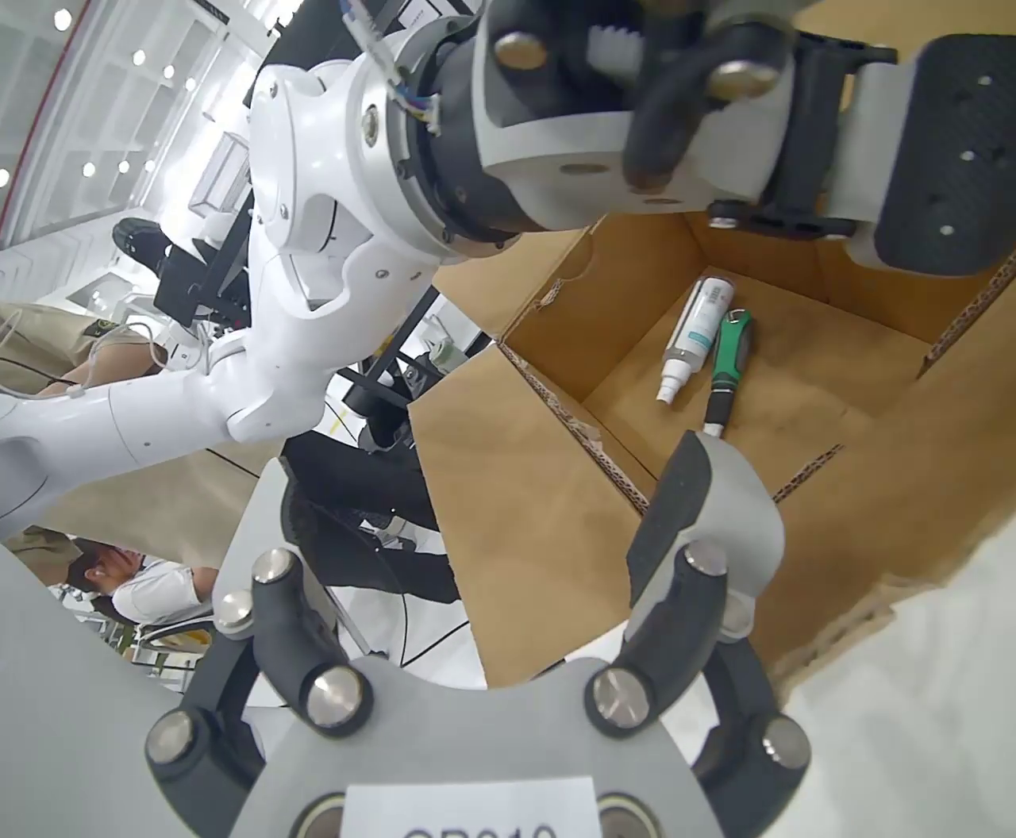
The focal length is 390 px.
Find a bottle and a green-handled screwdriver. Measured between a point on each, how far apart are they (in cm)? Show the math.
Bottle: at (689, 344), depth ≈ 38.2 cm
Green-handled screwdriver: at (735, 330), depth ≈ 36.6 cm
Difference across the image ≈ 4.0 cm
Depth difference = 38.2 − 36.6 = 1.6 cm
Distance = √(difference across the image² + depth difference²) = √(4.0² + 1.6²) = 4.3 cm
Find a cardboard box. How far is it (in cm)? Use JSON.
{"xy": [544, 443], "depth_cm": 28.8}
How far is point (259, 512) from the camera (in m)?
0.093
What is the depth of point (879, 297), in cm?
26.9
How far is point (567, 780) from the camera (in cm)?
4.9
